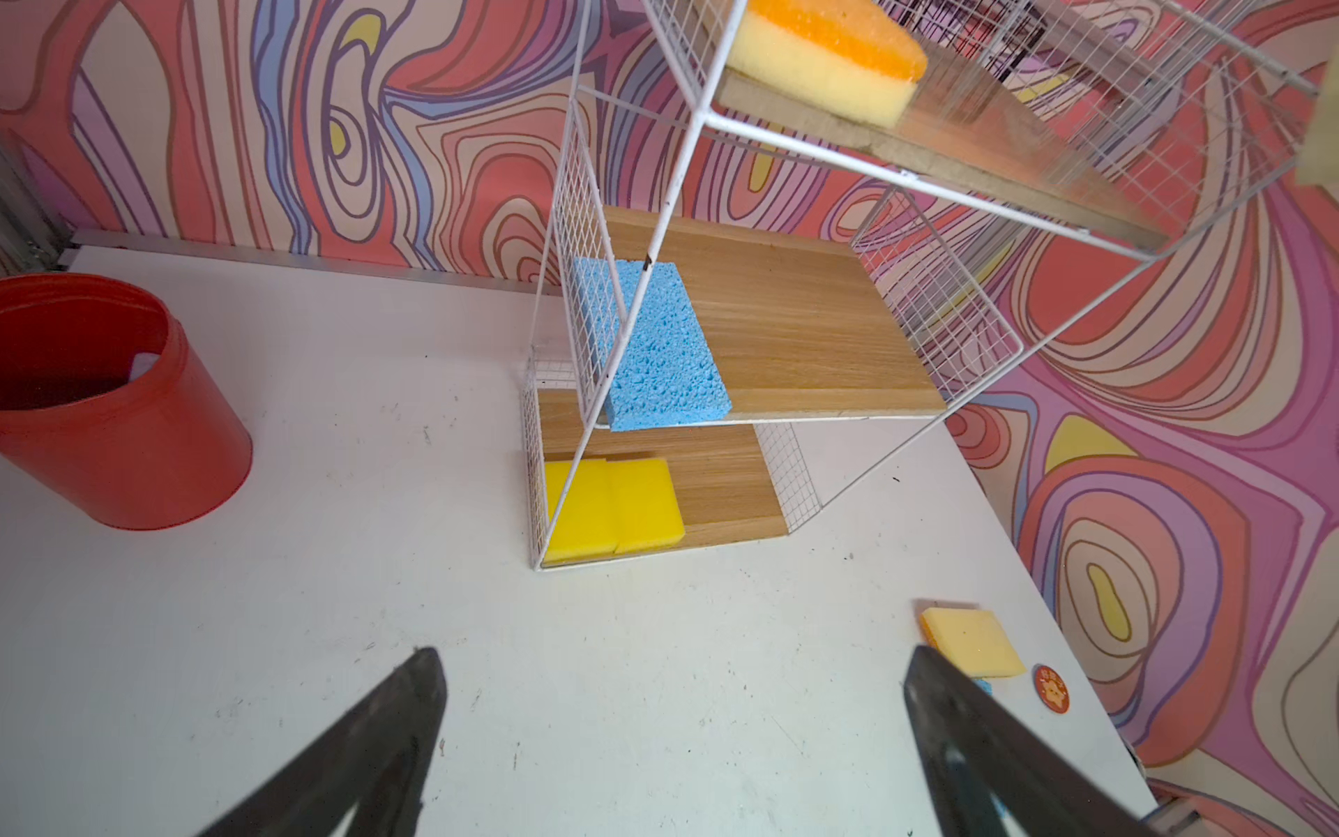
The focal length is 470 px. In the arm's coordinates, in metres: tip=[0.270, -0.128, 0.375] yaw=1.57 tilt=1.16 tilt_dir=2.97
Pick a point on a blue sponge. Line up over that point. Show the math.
Blue sponge: at (667, 390)
Going straight down, the gripper lands at: (497, 773)
Gap right in the picture ~ 0.037 m
Gap up in the picture ~ 0.160 m
Picture right, in the arm's axes = (cos(yaw), sin(yaw)) = (cos(1.57), sin(1.57)) = (0.001, 1.000)
Picture up, in the arm's axes = (-sin(yaw), cos(yaw)) = (-1.000, 0.001)
Move = gap right * picture right + gap up * picture up = 0.037 * (0.001, 1.000) + 0.160 * (-1.000, 0.001) = (-0.160, 0.037) m
Target = tip + move = (0.270, -0.128) + (-0.160, 0.037) = (0.110, -0.091) m
Length of the move = sqrt((-0.160)**2 + 0.037**2) = 0.164 m
Already lined up (within 0.02 m)? 0.164 >= 0.02, so no
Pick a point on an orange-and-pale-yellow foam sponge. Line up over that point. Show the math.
Orange-and-pale-yellow foam sponge: at (830, 50)
Going straight down, the gripper lands at: (497, 773)
Gap right in the picture ~ 0.027 m
Gap up in the picture ~ 0.153 m
Picture right, in the arm's axes = (cos(yaw), sin(yaw)) = (cos(1.57), sin(1.57)) = (0.001, 1.000)
Picture up, in the arm's axes = (-sin(yaw), cos(yaw)) = (-1.000, 0.001)
Move = gap right * picture right + gap up * picture up = 0.027 * (0.001, 1.000) + 0.153 * (-1.000, 0.001) = (-0.153, 0.027) m
Target = tip + move = (0.270, -0.128) + (-0.153, 0.027) = (0.117, -0.101) m
Length of the move = sqrt((-0.153)**2 + 0.027**2) = 0.155 m
Already lined up (within 0.02 m)? 0.155 >= 0.02, so no
